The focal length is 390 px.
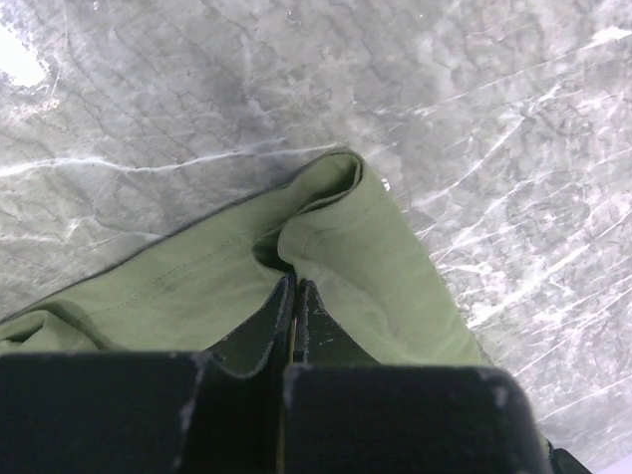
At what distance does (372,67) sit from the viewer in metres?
0.148

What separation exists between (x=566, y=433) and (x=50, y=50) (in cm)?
61.4

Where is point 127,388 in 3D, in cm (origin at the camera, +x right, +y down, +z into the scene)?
(-1.6, 1.3, 3.2)

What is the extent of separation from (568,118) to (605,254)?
13.4cm

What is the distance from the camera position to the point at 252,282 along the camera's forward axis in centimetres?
18.7

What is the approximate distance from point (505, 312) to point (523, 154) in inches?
4.99

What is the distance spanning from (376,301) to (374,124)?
0.326 feet

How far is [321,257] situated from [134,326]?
0.094 metres

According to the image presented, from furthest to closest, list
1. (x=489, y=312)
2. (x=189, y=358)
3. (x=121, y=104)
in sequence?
(x=489, y=312) > (x=121, y=104) > (x=189, y=358)

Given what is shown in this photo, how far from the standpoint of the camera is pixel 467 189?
198 millimetres

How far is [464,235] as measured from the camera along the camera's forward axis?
216 millimetres

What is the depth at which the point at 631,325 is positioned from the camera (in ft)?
1.164

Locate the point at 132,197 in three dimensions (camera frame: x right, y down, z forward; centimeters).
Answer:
(-7.0, -1.5, 14.7)

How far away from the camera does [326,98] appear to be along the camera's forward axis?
0.490 feet

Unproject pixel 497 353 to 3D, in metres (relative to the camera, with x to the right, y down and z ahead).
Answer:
(0.144, 0.092, 0.305)

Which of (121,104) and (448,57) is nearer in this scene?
(121,104)

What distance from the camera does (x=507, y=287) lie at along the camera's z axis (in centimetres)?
25.8

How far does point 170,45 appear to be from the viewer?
124 millimetres

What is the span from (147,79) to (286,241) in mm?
84

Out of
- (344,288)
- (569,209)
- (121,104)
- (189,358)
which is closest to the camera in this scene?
(189,358)

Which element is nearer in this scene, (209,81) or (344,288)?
(209,81)

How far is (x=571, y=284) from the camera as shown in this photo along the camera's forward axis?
281 mm

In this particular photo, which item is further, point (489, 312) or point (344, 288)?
point (489, 312)
